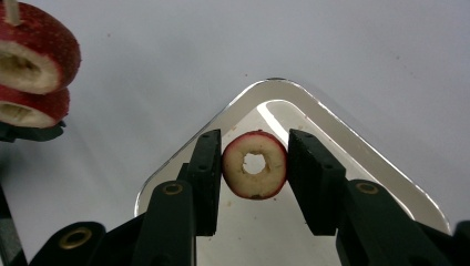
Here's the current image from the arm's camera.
For my depth test, please say which of the red-skinned fruit slice at x=258, y=185 and the shallow rectangular metal tray is the farther object.
=> the shallow rectangular metal tray
Measure the width of the red-skinned fruit slice at x=258, y=185 from the image.
=> about 0.9 inches
how far away is the shallow rectangular metal tray at x=263, y=236 from the red-skinned fruit slice at x=258, y=185
=> about 3.6 inches
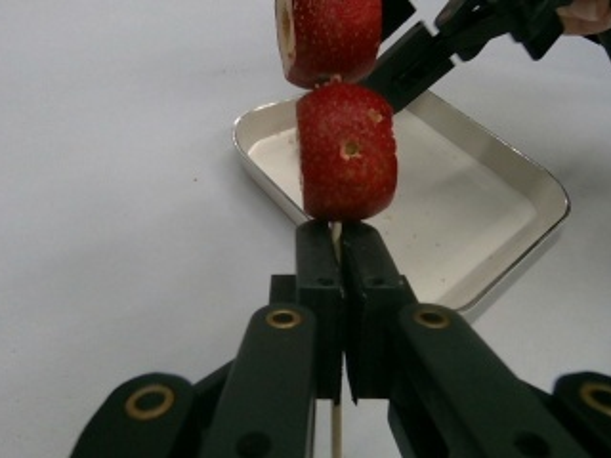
For my depth test, please say which of the small metal tray and the red cored fruit at x=348, y=145 is the farther object.
=> the small metal tray
Measure the width of the red cored fruit at x=348, y=145 from the image.
=> about 0.8 inches
how far away is the red cored fruit at x=348, y=145 from the small metal tray at x=476, y=210
=> about 6.8 inches
